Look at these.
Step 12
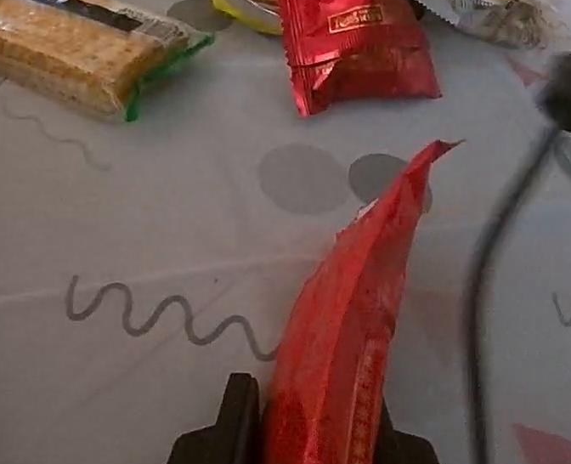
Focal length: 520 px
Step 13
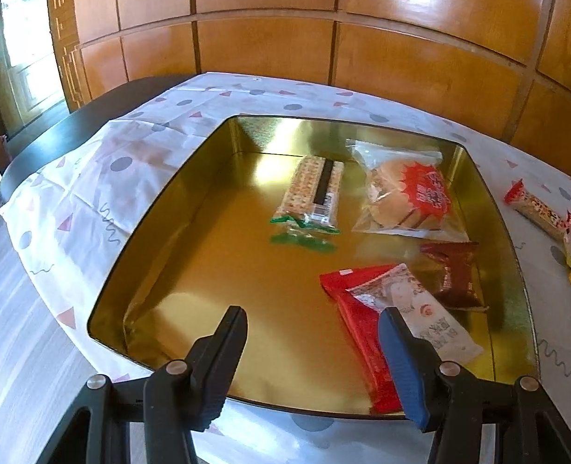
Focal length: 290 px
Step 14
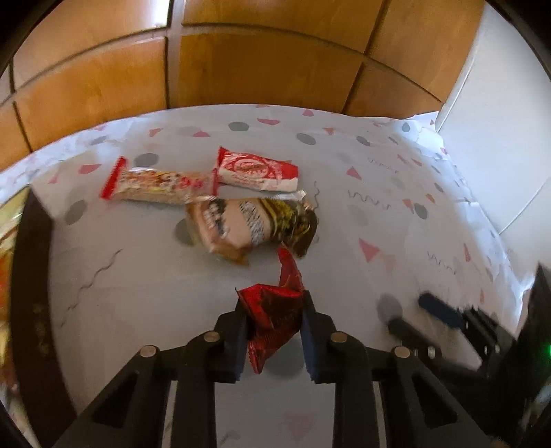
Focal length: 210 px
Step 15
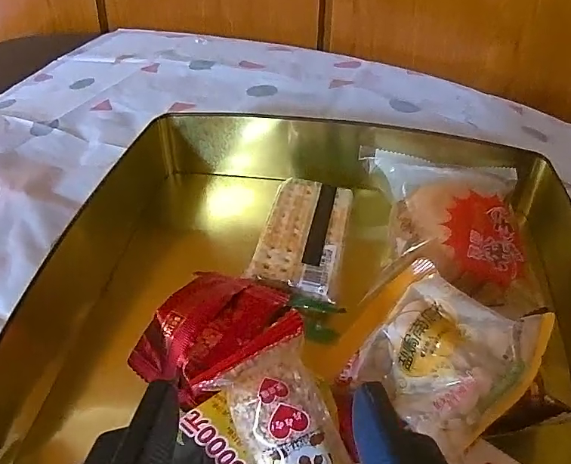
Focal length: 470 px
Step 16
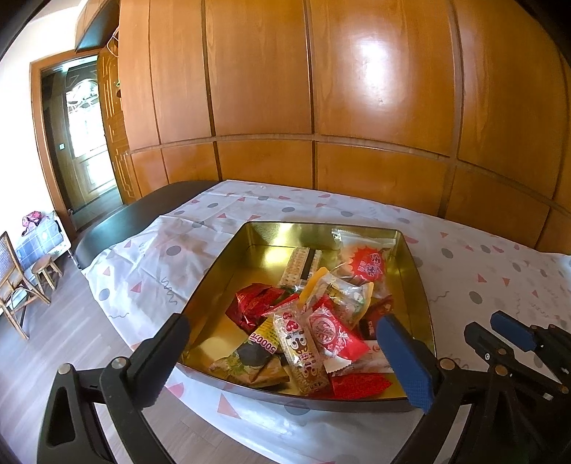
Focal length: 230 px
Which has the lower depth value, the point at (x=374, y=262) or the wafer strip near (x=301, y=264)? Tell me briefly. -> The point at (x=374, y=262) is closest.
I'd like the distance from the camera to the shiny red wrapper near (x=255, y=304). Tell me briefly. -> 26.3 centimeters, roughly.
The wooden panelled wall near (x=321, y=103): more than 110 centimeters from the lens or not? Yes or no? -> no
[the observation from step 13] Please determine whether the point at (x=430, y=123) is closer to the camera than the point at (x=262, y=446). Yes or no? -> no
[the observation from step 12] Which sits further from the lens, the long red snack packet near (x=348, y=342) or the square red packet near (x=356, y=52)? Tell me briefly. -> That would be the square red packet.
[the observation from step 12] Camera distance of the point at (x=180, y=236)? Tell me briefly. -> Around 15.2 centimeters.
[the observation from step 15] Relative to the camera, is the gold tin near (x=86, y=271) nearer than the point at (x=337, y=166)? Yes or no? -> yes
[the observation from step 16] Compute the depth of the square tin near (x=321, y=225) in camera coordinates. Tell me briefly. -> Approximately 37.6 centimeters.
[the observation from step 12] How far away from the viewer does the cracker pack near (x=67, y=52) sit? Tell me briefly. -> I'd say 16.5 centimeters.
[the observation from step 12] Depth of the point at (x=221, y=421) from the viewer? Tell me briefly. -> Its depth is about 9.6 centimeters.
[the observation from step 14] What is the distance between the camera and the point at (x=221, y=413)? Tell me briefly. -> Estimated at 9.6 centimeters.
